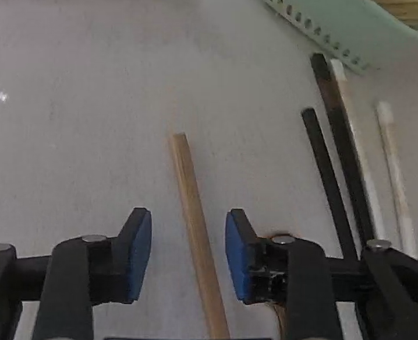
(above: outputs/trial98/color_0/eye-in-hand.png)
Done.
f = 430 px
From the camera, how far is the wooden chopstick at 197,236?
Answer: around 18.2 centimeters
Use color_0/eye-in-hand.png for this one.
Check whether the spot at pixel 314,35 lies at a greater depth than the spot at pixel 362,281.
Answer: yes
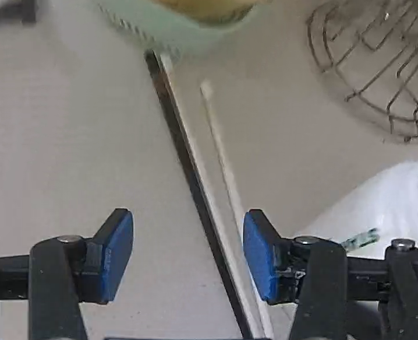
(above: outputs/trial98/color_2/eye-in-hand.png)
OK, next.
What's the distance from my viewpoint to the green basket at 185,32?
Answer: around 27.4 centimeters
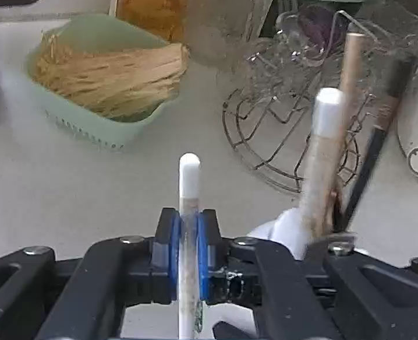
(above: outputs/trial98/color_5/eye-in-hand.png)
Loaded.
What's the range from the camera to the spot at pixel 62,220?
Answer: around 35.4 centimeters
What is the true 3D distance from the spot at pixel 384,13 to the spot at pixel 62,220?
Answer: around 43.6 centimeters
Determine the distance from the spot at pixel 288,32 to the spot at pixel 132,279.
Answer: around 34.9 centimeters
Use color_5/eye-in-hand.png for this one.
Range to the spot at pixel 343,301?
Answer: around 8.5 centimeters
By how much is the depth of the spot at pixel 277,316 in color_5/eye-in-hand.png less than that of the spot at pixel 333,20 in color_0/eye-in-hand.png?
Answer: 14.1 centimeters
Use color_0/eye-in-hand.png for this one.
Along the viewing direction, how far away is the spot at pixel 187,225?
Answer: around 18.5 centimeters
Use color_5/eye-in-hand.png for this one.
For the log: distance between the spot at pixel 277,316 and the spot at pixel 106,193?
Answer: around 32.9 centimeters
